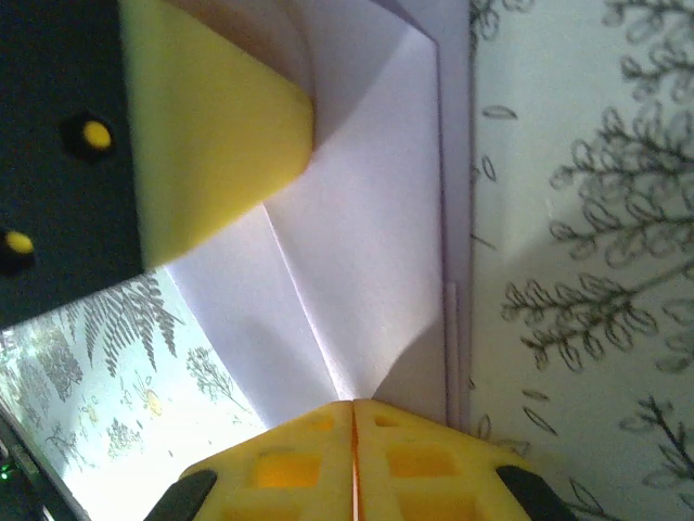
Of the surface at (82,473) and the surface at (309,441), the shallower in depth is the surface at (309,441).
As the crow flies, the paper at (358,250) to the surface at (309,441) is 0.035 m.
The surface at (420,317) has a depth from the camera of 0.078 m.
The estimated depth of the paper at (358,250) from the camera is 0.082 m.
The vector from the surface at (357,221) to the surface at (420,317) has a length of 0.021 m.
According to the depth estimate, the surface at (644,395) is 0.058 m from the camera.
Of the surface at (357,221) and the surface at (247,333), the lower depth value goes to the surface at (357,221).
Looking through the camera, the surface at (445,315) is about 0.075 m away.
